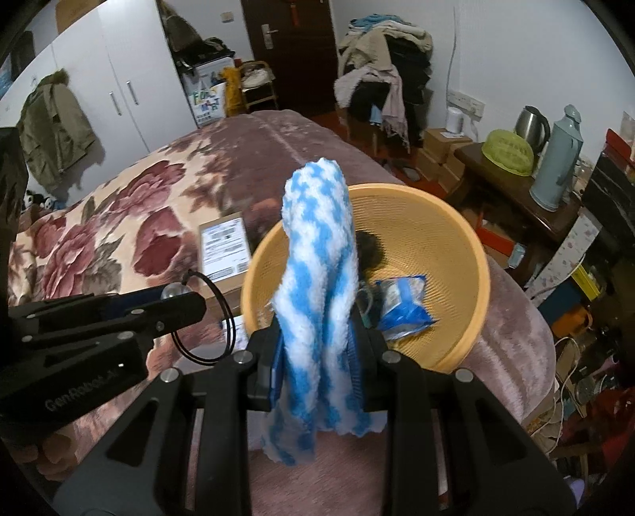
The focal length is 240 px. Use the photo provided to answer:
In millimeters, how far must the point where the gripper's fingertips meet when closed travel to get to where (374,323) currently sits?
174

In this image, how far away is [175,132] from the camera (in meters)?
1.35

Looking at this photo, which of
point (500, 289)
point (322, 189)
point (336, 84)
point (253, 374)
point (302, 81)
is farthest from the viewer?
point (302, 81)

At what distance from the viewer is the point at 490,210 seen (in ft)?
3.06

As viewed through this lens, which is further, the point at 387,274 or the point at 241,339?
the point at 387,274

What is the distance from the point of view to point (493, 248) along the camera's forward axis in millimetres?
875

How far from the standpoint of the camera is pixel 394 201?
0.32 m

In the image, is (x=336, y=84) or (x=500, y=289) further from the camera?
(x=336, y=84)

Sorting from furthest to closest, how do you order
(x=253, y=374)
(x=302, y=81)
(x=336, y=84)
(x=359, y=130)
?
(x=302, y=81) > (x=359, y=130) > (x=336, y=84) > (x=253, y=374)

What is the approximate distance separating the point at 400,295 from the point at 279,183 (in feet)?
1.30

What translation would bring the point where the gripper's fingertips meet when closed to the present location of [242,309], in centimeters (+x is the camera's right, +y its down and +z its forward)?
(-8.2, 2.8, 13.5)

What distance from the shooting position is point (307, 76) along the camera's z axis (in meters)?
1.88

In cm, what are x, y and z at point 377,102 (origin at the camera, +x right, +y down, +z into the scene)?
(38.1, -90.5, 122.8)

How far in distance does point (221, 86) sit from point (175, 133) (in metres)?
0.46

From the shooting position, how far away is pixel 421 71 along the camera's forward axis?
1051 mm

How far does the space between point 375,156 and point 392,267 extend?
56.38 inches

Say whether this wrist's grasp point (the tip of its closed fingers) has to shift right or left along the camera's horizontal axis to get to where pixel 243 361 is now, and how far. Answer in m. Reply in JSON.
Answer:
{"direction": "left", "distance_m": 0.025}

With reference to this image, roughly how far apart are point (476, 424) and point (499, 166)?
1002mm

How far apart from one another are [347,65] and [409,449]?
5.689ft

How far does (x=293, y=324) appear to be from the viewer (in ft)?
0.29

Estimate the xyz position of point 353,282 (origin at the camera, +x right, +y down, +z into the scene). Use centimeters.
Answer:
(1.8, 1.3, 10.8)

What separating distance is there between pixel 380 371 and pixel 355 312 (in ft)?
0.12

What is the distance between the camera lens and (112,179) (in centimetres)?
92.1

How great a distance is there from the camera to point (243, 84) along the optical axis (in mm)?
1350

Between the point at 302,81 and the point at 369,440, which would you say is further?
the point at 302,81

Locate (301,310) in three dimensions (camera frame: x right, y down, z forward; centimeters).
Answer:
(-0.5, 2.1, 8.9)

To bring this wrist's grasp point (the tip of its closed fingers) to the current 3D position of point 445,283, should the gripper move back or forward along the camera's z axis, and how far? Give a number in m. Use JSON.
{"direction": "forward", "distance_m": 0.149}
